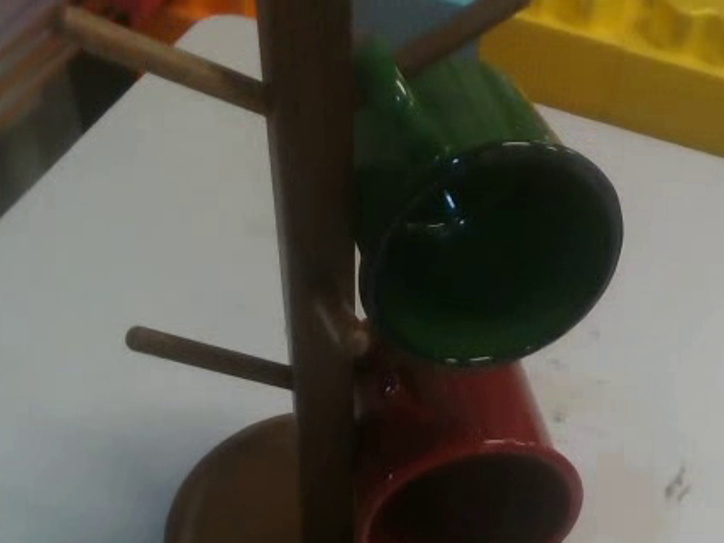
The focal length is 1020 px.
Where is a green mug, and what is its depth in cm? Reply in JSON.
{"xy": [488, 225], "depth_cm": 39.3}
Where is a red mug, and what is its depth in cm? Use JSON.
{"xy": [460, 476], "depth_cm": 49.5}
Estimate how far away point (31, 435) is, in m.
0.53
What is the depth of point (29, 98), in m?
0.87
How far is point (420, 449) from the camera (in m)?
0.40
